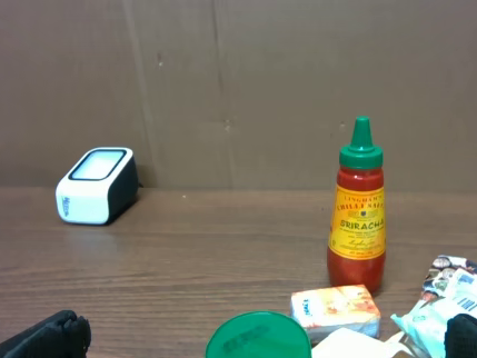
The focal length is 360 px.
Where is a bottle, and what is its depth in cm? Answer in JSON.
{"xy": [357, 234], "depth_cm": 35.5}
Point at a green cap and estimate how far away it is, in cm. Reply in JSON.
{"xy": [258, 351], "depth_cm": 21.7}
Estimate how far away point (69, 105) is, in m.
0.643
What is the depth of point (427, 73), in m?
0.528
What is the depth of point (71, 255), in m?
0.479
